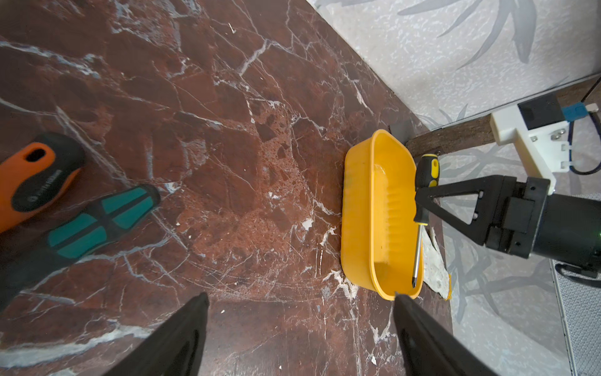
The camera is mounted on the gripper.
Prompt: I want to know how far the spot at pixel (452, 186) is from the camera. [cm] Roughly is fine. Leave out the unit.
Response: 24

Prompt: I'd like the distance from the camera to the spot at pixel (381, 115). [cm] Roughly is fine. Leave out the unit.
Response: 50

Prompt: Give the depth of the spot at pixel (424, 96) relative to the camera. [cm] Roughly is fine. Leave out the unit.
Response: 63

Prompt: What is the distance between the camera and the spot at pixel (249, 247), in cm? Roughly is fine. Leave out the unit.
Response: 24

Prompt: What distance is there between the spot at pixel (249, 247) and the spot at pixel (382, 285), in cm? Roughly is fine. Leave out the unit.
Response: 26

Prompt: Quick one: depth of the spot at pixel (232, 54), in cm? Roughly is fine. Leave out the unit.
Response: 26

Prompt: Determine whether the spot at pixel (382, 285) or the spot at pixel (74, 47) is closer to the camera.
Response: spot at pixel (74, 47)

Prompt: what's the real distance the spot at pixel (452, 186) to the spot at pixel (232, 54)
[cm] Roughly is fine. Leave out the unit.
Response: 30

